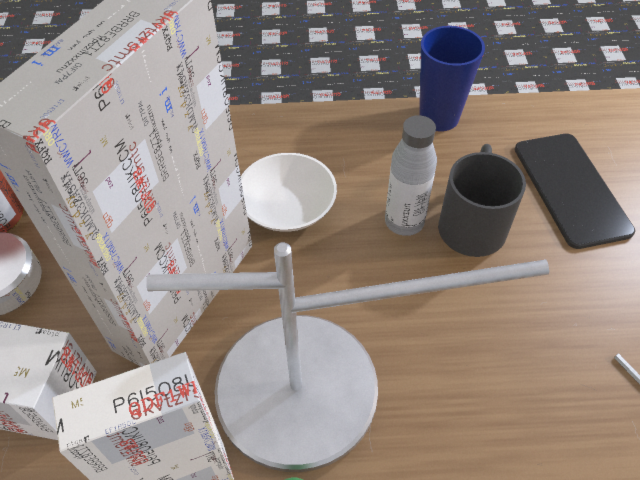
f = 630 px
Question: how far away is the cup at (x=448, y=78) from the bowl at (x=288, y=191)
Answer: The distance is about 217 millimeters.

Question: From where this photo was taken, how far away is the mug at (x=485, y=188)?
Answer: It's about 683 millimeters away.

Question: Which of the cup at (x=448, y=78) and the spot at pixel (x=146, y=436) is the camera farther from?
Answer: The cup at (x=448, y=78) is more distant.

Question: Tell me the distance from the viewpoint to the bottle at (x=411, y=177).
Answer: Looks like 609 millimeters.

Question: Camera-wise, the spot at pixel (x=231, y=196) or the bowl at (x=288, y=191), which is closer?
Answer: the spot at pixel (x=231, y=196)

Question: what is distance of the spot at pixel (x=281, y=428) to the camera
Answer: The depth is 547 millimeters.

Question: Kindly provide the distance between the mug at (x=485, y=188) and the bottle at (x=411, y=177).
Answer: Estimated: 117 millimeters.

